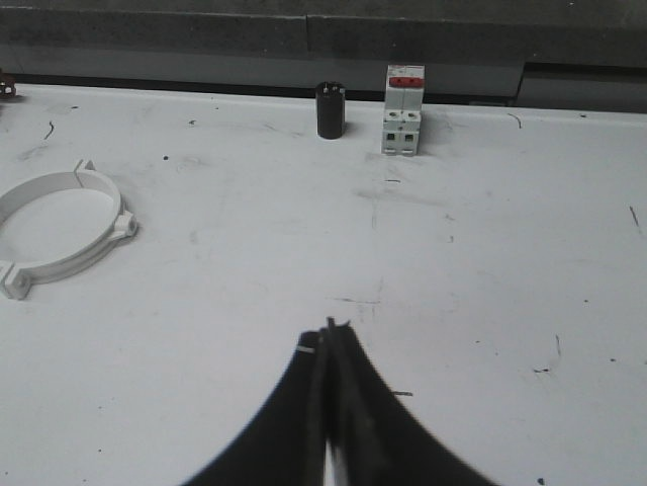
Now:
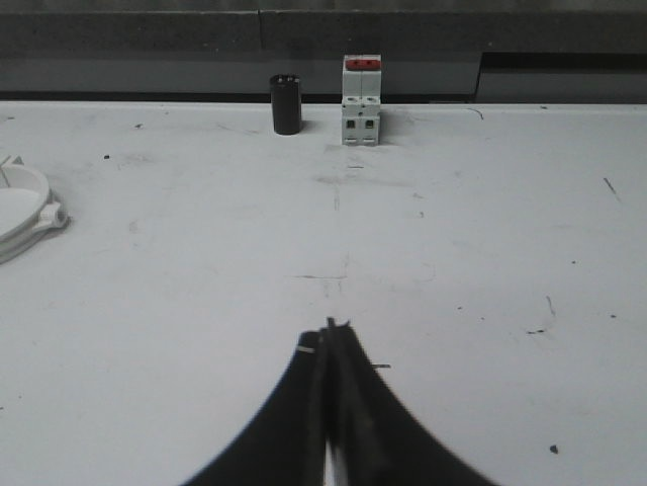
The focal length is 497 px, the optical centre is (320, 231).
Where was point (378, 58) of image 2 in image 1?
[421, 72]
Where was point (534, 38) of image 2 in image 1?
[580, 52]
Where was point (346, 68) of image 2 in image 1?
[389, 84]
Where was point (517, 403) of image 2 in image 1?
[516, 437]
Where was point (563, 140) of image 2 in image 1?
[597, 157]
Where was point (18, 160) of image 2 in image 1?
[90, 165]
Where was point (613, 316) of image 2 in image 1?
[612, 360]
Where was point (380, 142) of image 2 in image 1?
[418, 152]
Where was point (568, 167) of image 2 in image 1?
[597, 191]
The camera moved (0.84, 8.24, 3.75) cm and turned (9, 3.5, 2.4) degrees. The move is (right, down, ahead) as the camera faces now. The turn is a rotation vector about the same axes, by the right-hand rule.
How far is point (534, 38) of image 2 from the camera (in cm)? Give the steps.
Same point in image 1: (580, 52)
Lens distortion: small
Without the rotation = (580, 52) rotated by (-9, -3.5, -2.4) degrees = (527, 131)
Shift in y = 131 - 38 = 93 px
Pixels from centre = 131 - 231 = -100 px
Depth = (focal length · move down - pixels from centre · move ahead) / shift = (497 · 8.24 - (-100) · 3.75) / 93 = (4095.28 - (-375)) / 93 = 4470.28 / 93 = 48.1 cm
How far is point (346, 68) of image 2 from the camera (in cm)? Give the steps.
Same point in image 1: (389, 84)
Lens distortion: small
Without the rotation = (389, 84) rotated by (-9, -3.5, -2.4) degrees = (352, 164)
Shift in y = 164 - 68 = 96 px
Pixels from centre = 164 - 231 = -67 px
Depth = (focal length · move down - pixels from centre · move ahead) / shift = (497 · 8.24 - (-67) · 3.75) / 96 = (4095.28 - (-251.25)) / 96 = 4346.53 / 96 = 45.3 cm
